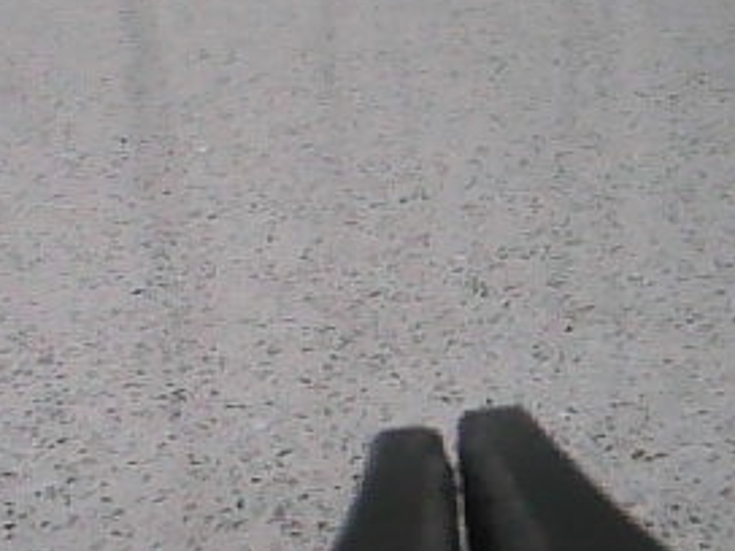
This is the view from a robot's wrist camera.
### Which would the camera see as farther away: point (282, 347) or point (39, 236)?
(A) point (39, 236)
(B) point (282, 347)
(A) point (39, 236)

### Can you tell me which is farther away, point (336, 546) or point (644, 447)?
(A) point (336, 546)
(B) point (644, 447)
(B) point (644, 447)

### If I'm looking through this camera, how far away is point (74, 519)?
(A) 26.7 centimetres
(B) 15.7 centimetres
(A) 26.7 centimetres

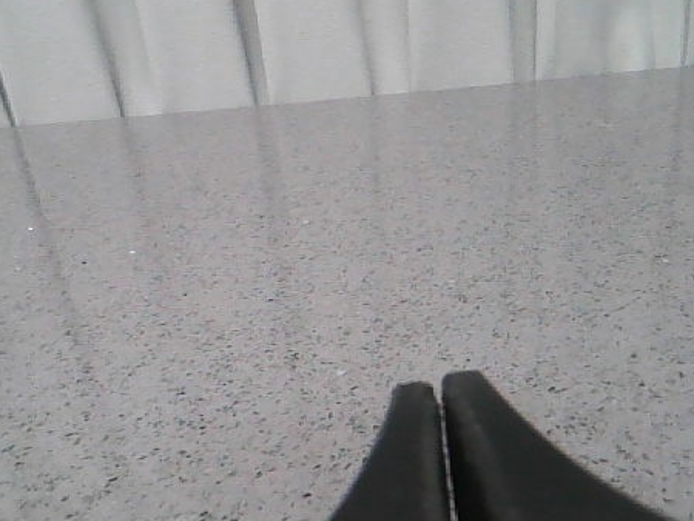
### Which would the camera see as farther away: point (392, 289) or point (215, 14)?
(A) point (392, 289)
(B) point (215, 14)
(B) point (215, 14)

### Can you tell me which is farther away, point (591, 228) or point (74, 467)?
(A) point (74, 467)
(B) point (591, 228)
(B) point (591, 228)

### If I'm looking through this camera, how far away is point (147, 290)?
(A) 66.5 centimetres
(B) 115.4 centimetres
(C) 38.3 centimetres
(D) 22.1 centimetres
(C) 38.3 centimetres

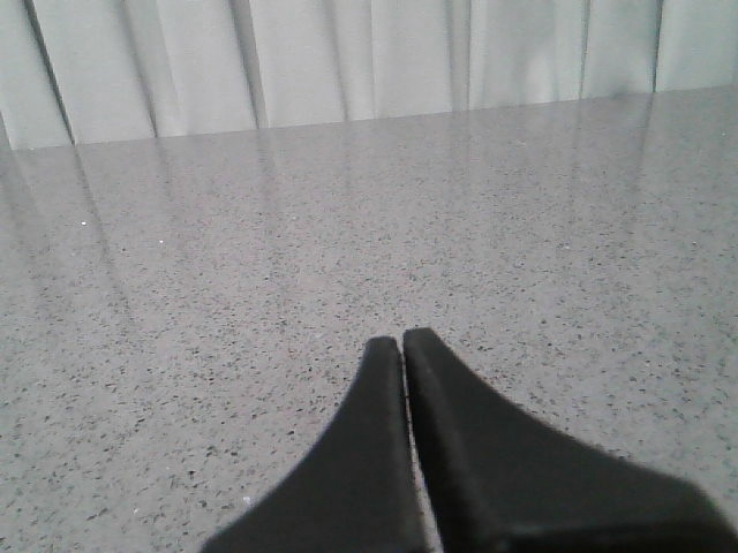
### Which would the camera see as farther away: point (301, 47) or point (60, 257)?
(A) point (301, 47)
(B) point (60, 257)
(A) point (301, 47)

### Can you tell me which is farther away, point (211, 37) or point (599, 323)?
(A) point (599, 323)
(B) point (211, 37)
(B) point (211, 37)

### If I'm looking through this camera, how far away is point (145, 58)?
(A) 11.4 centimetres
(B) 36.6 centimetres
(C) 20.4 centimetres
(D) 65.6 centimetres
(D) 65.6 centimetres

